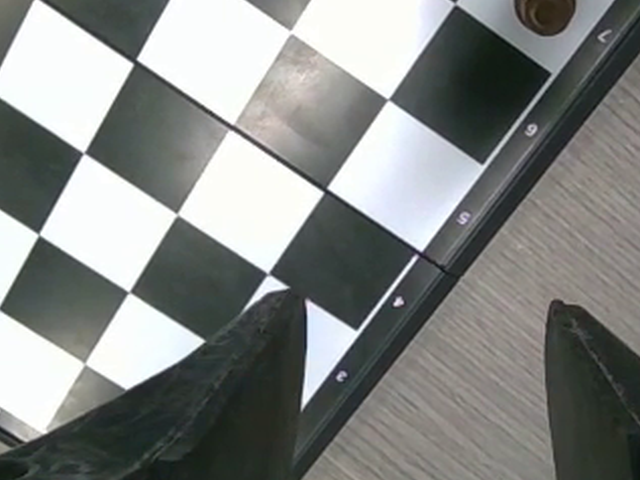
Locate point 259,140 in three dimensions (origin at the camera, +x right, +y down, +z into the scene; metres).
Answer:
(-0.016, -0.028, 0.250)

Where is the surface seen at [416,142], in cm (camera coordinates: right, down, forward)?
(2.7, -2.7, 24.1)

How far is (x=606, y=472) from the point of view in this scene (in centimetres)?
9.0

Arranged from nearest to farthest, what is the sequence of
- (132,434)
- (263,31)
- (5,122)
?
1. (132,434)
2. (263,31)
3. (5,122)

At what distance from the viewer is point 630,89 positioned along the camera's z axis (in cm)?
23.8

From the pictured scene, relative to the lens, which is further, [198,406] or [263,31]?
[263,31]

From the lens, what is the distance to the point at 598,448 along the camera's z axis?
9.4cm

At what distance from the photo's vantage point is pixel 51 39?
0.252m

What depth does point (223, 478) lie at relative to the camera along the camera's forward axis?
0.322 ft

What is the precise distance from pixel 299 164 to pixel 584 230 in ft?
0.286

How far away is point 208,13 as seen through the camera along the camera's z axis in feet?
0.786

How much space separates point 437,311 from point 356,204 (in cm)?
4.9

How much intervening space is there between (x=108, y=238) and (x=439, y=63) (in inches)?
4.45

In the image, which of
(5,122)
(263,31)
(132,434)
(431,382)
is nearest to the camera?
(132,434)

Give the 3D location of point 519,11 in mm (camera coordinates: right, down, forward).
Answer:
(50, -58, 214)

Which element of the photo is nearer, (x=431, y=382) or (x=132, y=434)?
(x=132, y=434)

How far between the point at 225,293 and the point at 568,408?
0.168 m

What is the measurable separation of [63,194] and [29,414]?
8.1cm

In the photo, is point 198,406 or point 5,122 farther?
point 5,122

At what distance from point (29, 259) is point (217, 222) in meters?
0.062

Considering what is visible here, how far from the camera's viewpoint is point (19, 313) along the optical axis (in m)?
0.289

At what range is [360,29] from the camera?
0.763 ft

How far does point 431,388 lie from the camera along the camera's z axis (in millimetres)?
287
